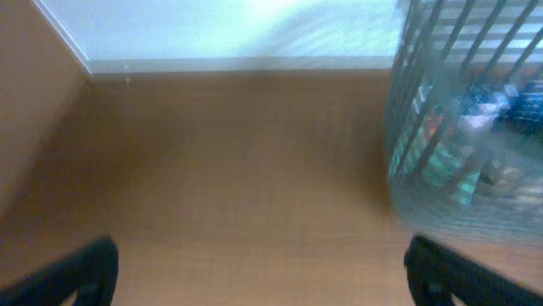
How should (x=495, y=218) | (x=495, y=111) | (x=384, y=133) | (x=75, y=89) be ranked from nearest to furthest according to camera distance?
(x=495, y=218), (x=495, y=111), (x=384, y=133), (x=75, y=89)

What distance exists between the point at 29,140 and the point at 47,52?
188 mm

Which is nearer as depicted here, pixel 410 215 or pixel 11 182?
pixel 410 215

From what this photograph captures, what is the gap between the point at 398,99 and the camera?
390mm

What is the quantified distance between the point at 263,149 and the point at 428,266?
1.413 feet

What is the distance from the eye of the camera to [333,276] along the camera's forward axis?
15.18 inches

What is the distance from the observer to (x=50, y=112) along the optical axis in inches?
22.72

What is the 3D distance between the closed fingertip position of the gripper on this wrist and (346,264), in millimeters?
340

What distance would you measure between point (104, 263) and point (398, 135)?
392 millimetres

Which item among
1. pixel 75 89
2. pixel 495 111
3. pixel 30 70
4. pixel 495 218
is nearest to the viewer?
pixel 495 218

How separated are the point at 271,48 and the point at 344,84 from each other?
0.590ft

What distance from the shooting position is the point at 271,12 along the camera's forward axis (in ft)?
1.75

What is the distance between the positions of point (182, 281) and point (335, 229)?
23.7 centimetres

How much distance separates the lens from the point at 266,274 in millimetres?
393

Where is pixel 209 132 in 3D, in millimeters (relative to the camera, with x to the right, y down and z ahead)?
(-124, -42, 536)

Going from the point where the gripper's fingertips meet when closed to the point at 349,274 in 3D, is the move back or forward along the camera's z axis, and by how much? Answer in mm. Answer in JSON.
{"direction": "forward", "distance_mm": 291}

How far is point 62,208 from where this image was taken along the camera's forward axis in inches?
18.62

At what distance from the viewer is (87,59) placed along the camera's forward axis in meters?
0.67

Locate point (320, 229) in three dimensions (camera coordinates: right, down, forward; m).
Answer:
(0.072, 0.115, 0.421)

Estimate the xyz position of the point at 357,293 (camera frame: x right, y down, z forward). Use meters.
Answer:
(0.115, 0.190, 0.373)

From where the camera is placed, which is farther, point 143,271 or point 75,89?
point 75,89

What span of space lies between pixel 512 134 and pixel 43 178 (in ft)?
2.63

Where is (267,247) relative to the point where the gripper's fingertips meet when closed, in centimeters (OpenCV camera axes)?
(-0.7, 10.7, 31.8)

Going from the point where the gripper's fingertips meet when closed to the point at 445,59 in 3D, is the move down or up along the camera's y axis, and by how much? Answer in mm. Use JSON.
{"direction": "up", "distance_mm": 175}

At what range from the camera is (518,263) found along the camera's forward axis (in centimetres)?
37.7

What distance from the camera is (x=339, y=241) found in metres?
0.41

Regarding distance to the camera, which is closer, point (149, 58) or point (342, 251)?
point (342, 251)
